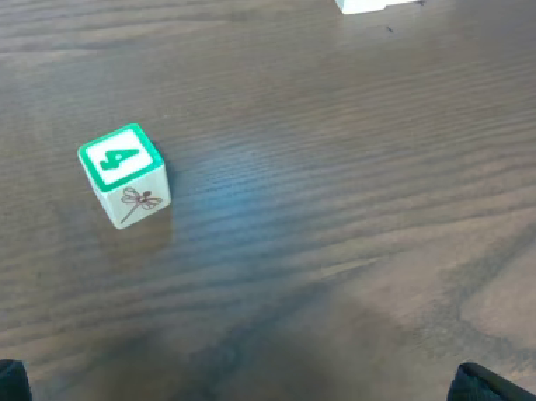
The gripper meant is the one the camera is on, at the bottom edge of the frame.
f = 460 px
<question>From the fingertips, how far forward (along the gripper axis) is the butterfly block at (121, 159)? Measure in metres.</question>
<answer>0.118 m</answer>
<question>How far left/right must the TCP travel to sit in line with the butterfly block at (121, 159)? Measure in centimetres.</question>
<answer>Left by 4.9 cm</answer>
